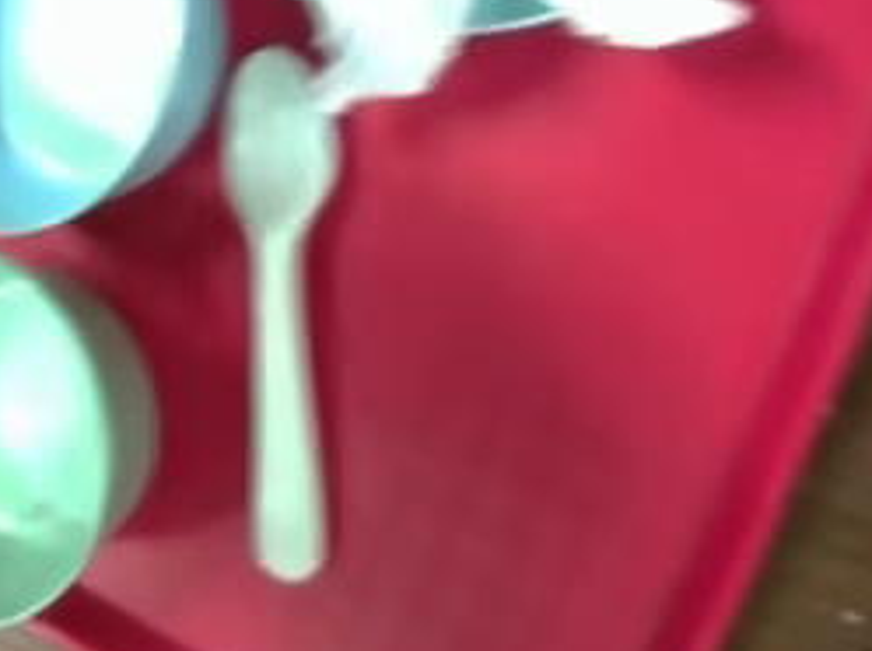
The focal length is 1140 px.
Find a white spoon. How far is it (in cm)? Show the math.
Pixel: (278, 365)
Edges: (281, 50), (281, 579)
Span in the image = 579 - 50 = 529 px
Real span ≈ 16.0 cm
Distance = focal length × real span / span in the image = 1140 × 16.0 / 529 = 34.5 cm
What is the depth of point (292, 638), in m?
0.361
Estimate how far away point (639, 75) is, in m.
0.306
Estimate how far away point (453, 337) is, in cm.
33.2
